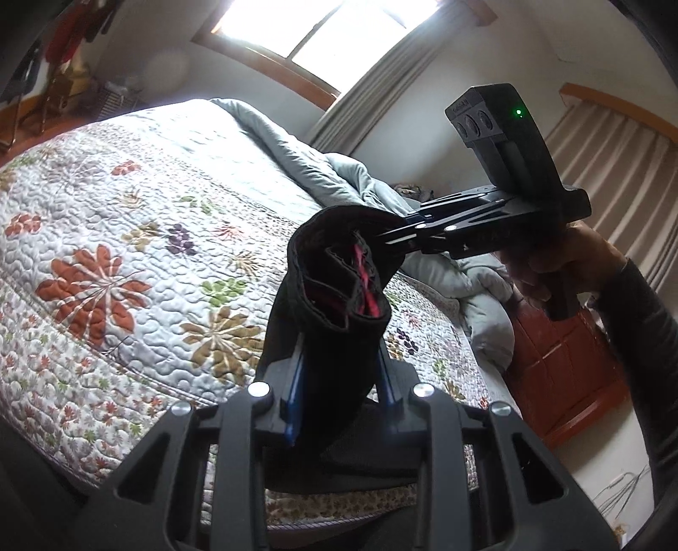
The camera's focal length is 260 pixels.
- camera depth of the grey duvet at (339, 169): 1419 mm
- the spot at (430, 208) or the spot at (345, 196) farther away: the spot at (345, 196)
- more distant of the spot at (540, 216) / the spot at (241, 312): the spot at (241, 312)
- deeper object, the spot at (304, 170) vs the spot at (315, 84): the spot at (315, 84)
